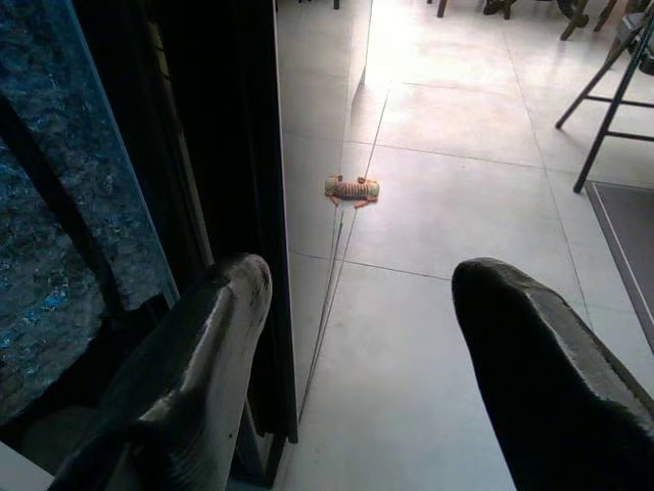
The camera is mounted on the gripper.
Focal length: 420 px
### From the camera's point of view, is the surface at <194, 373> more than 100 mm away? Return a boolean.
false

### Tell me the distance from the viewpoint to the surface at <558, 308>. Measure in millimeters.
about 71 mm

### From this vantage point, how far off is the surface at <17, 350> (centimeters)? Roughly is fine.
about 24 cm

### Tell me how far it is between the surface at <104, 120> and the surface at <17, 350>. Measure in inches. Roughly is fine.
about 6 in

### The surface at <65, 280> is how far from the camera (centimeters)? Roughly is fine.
about 24 cm

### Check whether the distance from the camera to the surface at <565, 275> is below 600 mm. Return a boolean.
false

